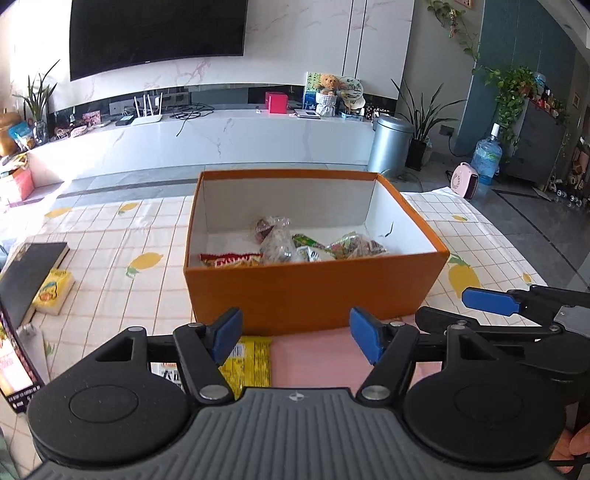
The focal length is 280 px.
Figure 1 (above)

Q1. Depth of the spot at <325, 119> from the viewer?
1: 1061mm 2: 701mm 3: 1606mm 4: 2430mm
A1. 3

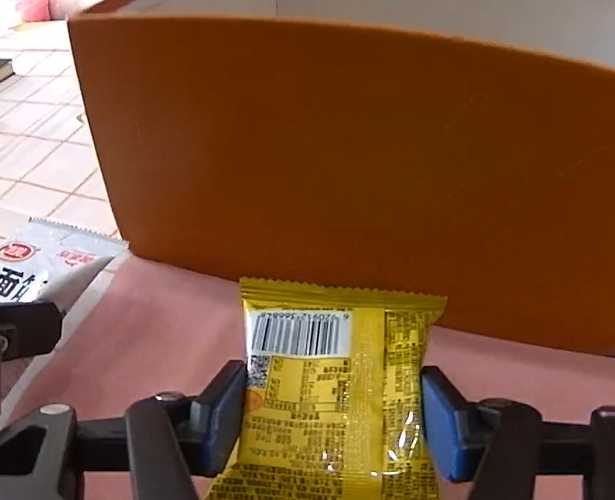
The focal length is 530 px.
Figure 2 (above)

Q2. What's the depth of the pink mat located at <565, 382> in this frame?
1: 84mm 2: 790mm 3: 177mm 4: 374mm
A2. 3

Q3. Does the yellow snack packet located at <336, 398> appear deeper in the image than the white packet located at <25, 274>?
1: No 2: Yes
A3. 1

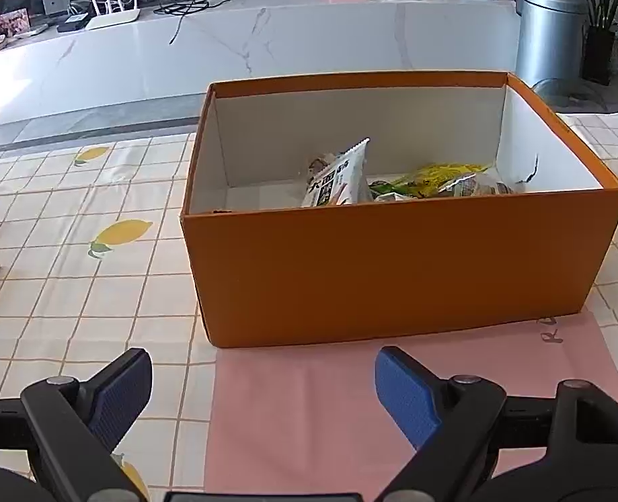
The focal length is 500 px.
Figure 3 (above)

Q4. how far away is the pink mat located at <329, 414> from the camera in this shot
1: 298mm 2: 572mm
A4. 1

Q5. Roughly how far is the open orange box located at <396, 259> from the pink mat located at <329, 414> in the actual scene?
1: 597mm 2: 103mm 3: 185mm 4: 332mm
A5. 2

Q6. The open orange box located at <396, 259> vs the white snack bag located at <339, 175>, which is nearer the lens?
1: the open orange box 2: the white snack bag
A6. 1

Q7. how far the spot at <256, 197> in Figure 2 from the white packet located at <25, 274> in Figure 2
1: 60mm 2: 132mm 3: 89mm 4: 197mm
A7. 3

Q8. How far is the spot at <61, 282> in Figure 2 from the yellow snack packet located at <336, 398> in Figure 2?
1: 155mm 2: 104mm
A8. 2

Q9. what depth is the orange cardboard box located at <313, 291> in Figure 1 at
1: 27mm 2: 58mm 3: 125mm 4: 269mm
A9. 4

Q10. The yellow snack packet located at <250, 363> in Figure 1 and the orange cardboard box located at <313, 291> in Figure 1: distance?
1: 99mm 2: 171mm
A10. 1

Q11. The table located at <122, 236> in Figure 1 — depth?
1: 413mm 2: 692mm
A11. 1

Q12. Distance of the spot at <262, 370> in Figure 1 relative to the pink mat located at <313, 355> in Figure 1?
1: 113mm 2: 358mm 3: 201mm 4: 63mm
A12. 4

